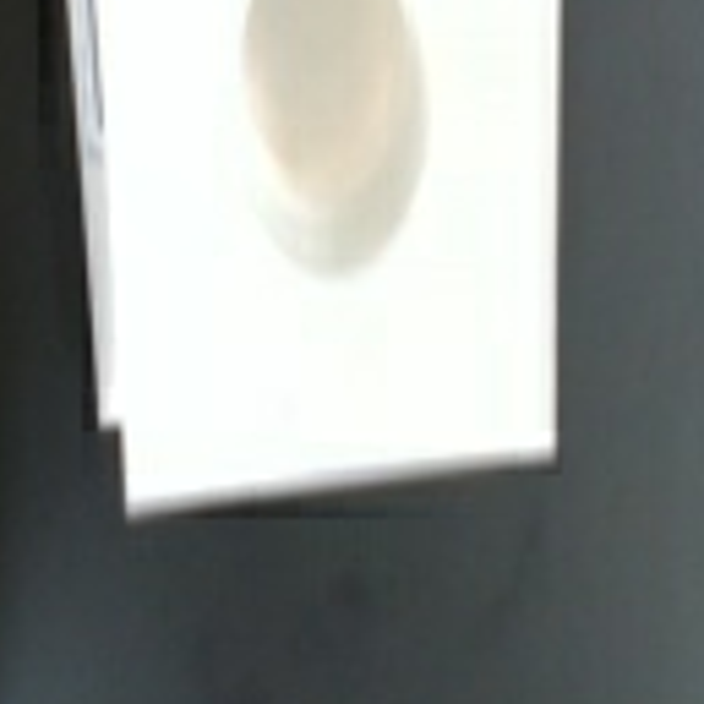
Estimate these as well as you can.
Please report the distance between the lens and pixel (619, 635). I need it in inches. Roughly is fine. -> 8 in
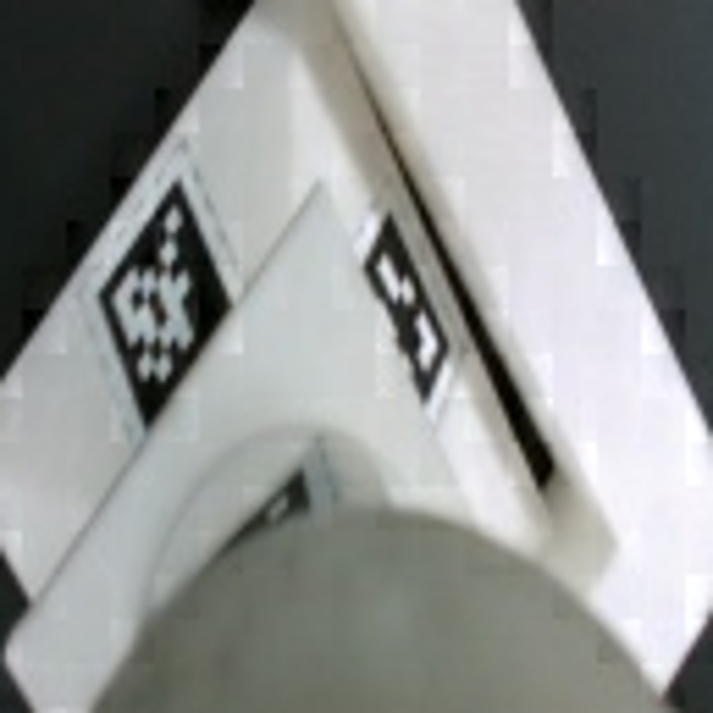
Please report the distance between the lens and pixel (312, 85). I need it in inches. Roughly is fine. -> 6 in
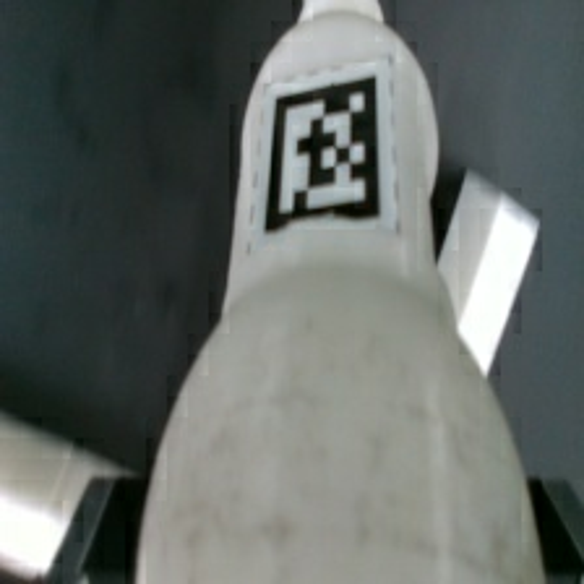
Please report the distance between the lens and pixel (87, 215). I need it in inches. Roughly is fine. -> 7 in
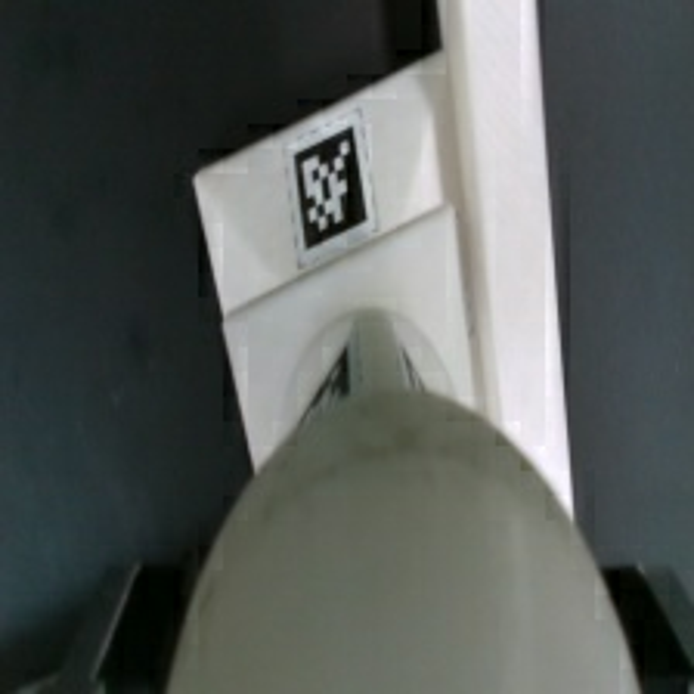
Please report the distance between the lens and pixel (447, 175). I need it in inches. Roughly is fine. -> 6 in
